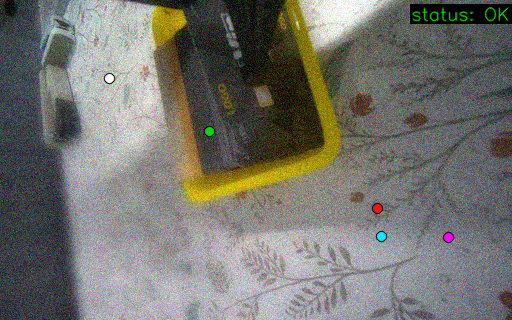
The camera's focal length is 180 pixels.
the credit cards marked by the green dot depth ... 9.7 centimeters
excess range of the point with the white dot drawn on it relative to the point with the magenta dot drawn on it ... 18.2 centimeters
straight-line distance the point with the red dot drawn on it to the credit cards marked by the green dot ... 9.7 centimeters
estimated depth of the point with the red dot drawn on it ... 9.5 centimeters
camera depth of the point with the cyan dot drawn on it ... 9.4 centimeters
